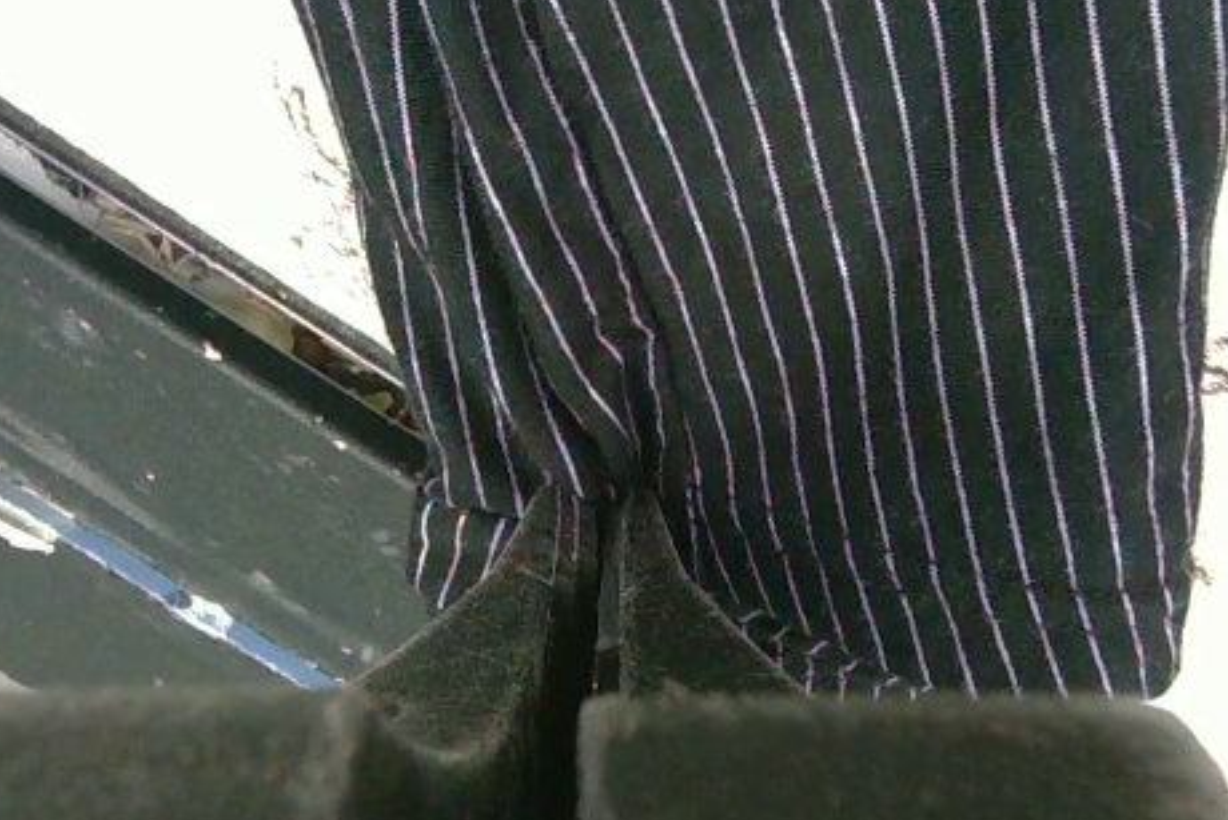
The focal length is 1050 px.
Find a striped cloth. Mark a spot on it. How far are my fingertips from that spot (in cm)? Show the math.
Where the fingertips would meet: pixel (607, 513), depth ≈ 14.9 cm
Striped cloth: pixel (780, 73), depth ≈ 10.4 cm
Ahead = object depth - fingertip depth = 10.4 - 14.9 = -4.5 cm
Right of the fingertips ≈ 1.9 cm
Down from the fingertips ≈ -4.9 cm
Distance = √(ahead² + right² + down²) = √((-4.5)² + 1.9² + (-4.9)²) = 6.9 cm
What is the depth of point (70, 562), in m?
0.20
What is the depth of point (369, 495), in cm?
17.6
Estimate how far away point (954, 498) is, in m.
0.12
